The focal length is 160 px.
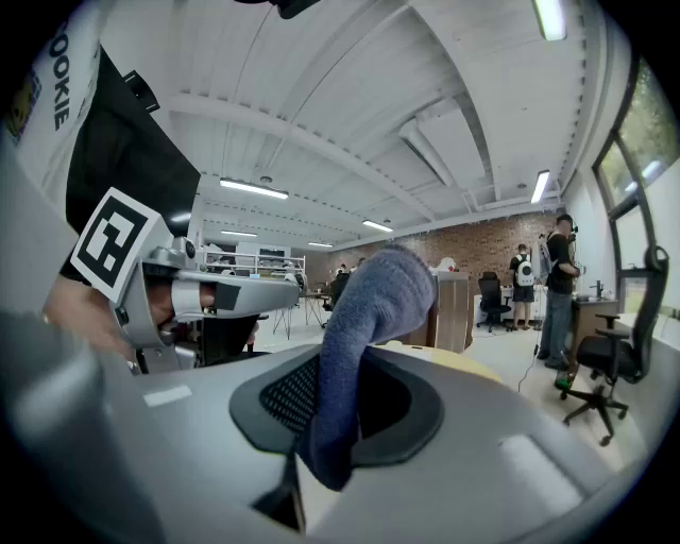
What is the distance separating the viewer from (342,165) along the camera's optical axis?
7.925ft

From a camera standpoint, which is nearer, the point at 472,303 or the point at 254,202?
the point at 472,303

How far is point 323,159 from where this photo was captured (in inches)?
89.93

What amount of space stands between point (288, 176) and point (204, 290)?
10.470 feet

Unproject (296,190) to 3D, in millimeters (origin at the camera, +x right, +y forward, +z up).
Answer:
(-950, 3158, 1588)

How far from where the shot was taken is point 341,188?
312.3cm

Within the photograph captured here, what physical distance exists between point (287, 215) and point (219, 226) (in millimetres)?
2452

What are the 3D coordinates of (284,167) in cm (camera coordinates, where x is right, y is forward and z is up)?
(-98.1, 239.7, 167.6)

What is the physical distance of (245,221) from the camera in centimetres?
456.2

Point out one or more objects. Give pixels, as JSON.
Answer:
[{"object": "cloth", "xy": [368, 339]}]

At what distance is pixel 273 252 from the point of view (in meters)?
5.108

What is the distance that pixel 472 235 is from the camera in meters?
3.307

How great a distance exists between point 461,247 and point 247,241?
644.0 centimetres

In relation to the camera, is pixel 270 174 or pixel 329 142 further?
pixel 270 174

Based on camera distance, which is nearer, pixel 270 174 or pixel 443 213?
pixel 270 174

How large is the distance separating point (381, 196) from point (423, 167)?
117.1 cm

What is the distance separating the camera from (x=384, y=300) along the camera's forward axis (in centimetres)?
8.8

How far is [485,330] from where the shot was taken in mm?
2198
